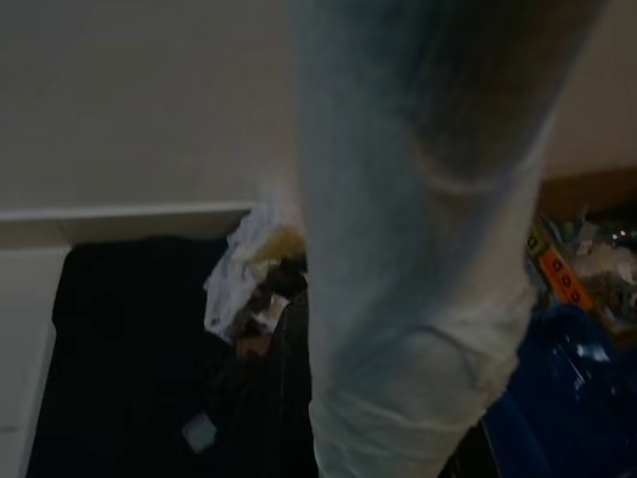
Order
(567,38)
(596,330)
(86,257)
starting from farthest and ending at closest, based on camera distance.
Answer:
(86,257)
(596,330)
(567,38)

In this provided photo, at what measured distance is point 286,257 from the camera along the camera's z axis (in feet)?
2.614

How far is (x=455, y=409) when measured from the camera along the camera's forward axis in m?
0.057

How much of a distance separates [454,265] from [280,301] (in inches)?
30.18

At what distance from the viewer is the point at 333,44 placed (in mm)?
43

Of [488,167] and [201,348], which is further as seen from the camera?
[201,348]

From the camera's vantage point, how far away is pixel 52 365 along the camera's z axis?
0.782 metres

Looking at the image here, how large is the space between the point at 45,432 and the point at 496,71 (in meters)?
0.860

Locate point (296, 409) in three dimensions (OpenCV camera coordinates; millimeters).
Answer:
(-3, 23, 67)

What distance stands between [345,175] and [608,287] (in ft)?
3.124

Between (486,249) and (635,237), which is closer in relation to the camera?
(486,249)

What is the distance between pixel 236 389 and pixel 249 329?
112 mm

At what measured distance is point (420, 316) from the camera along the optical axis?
0.167 ft

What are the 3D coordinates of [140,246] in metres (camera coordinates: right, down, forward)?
(-0.326, 0.013, 0.910)

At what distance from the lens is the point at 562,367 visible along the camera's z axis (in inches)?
31.67

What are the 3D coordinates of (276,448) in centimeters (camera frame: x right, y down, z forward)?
(-0.5, 2.7, 6.4)

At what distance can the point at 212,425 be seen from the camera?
0.740 metres

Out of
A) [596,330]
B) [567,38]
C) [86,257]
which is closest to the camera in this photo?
[567,38]

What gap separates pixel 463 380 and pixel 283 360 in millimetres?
28

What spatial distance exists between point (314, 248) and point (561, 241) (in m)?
0.923

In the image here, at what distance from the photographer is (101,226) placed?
34.49 inches

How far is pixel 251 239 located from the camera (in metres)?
0.805

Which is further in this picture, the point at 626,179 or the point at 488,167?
the point at 626,179
